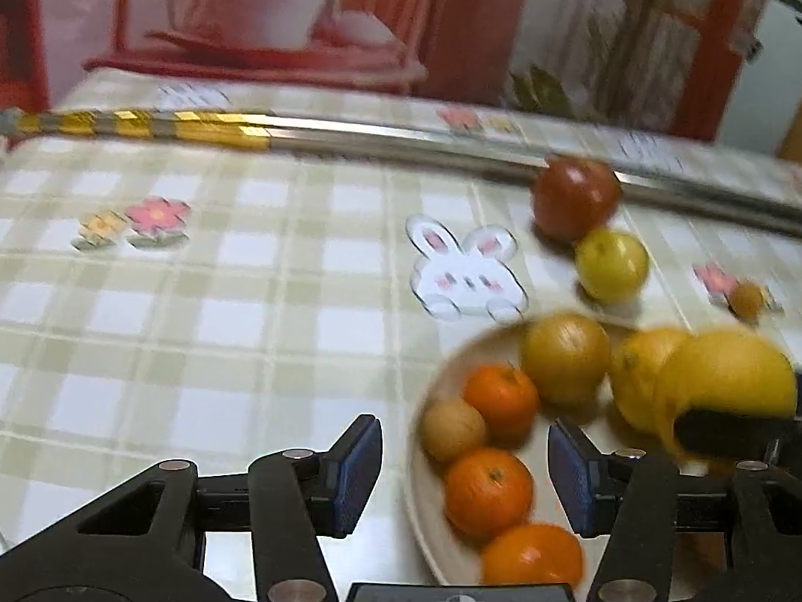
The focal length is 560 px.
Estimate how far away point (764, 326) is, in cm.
38.2
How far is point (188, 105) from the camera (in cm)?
45.2
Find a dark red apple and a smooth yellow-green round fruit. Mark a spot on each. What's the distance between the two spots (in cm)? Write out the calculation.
Dark red apple: pixel (578, 194), depth ≈ 36.9 cm
Smooth yellow-green round fruit: pixel (728, 370), depth ≈ 18.1 cm
Gap in the image plane ≈ 9.6 cm
Depth gap = 36.9 - 18.1 = 18.8 cm
Distance = sqrt(gap in the image plane^2 + depth gap^2) = sqrt(9.6^2 + 18.8^2) = 21.1 cm
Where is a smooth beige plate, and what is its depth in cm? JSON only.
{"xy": [453, 559], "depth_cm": 20.6}
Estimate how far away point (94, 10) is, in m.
0.534
